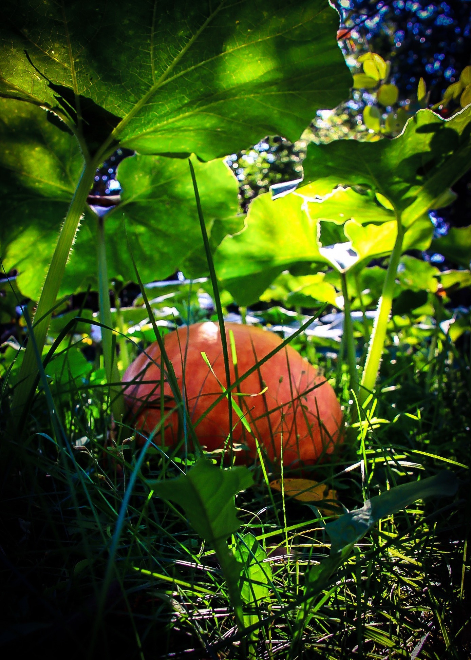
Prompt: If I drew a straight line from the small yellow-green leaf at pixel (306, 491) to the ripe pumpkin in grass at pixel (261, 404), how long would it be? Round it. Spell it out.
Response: five inches

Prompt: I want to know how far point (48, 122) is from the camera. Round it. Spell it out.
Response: twenty-six inches

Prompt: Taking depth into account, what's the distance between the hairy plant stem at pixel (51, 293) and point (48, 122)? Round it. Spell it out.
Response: ten inches

